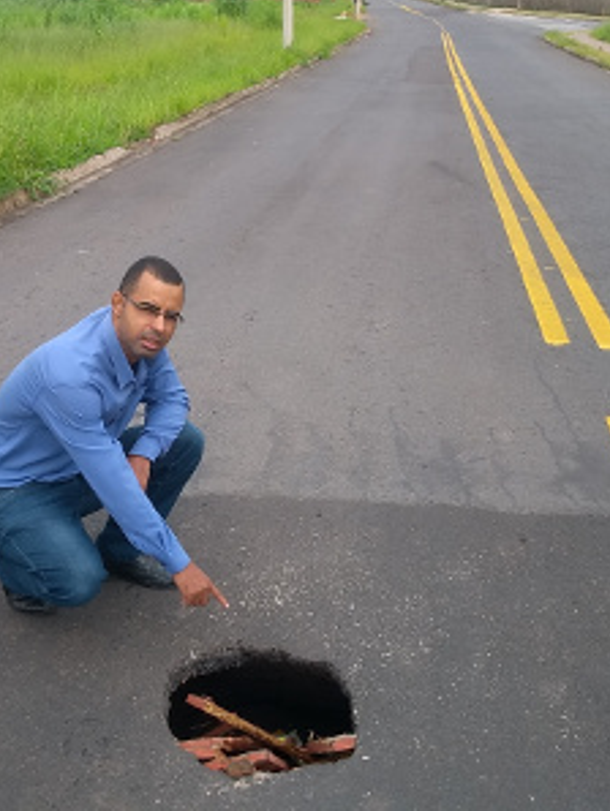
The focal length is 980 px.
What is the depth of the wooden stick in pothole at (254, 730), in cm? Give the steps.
Opposite edges: (187, 695), (310, 759)
True size ≈ 39.7 cm
Size in pixels = √((310 − 187)² + (759 − 695)²) = 139 px
Depth = focal length × true size / size in pixels = 980 × 39.7 / 139 = 279.9 cm
